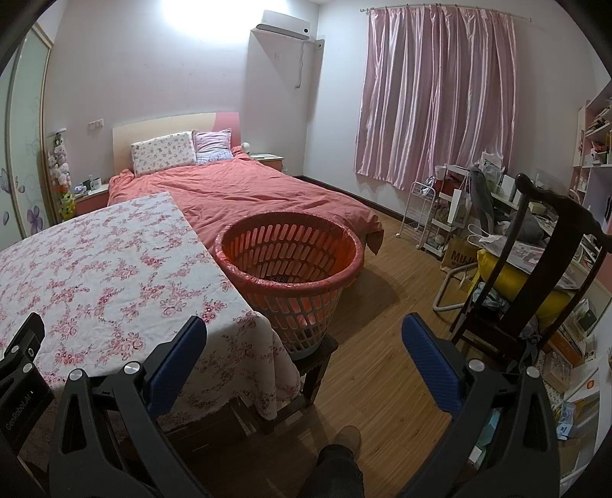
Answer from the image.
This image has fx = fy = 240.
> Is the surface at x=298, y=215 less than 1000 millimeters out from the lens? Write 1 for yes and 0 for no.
1
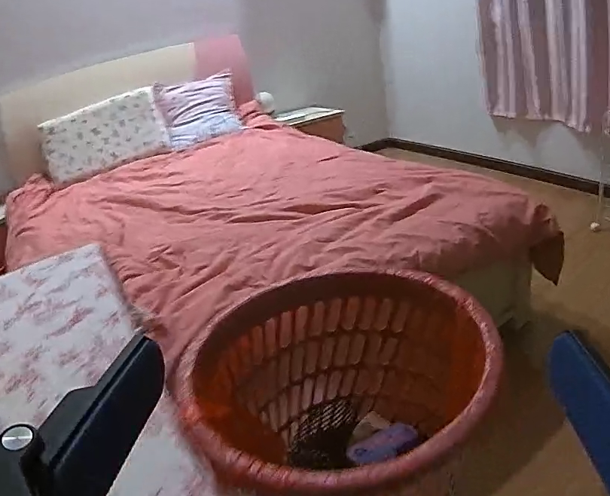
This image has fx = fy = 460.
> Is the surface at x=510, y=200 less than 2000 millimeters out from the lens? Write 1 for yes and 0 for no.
1
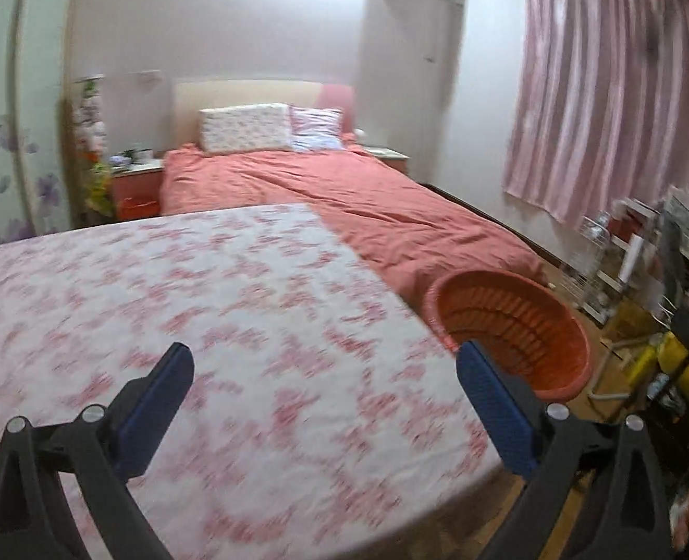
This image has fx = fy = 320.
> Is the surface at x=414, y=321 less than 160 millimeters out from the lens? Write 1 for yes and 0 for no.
0
